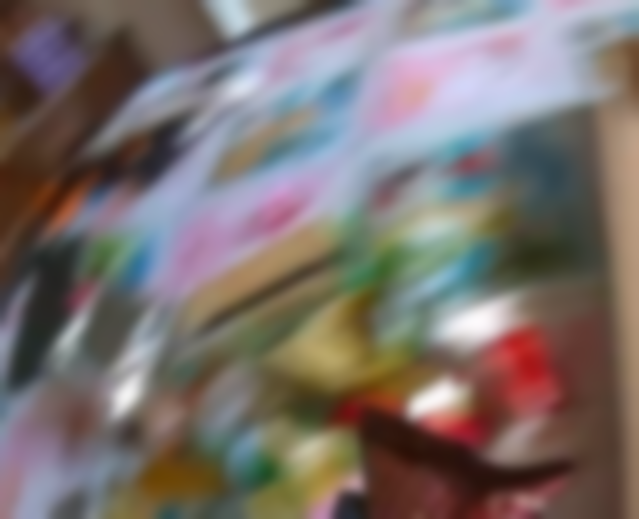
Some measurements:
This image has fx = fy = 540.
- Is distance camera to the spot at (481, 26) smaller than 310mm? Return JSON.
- {"answer": false}
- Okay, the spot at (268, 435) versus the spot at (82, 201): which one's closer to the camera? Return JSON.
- {"answer": "spot at (268, 435)"}
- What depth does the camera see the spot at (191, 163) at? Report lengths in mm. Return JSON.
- {"answer_mm": 484}
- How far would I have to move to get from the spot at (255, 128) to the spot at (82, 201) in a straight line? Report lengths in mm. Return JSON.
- {"answer_mm": 236}
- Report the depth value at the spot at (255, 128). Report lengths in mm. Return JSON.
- {"answer_mm": 467}
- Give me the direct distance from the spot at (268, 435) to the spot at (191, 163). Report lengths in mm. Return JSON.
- {"answer_mm": 336}
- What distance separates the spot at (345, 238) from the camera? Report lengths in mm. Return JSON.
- {"answer_mm": 247}
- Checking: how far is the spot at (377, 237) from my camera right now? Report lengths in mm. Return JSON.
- {"answer_mm": 297}
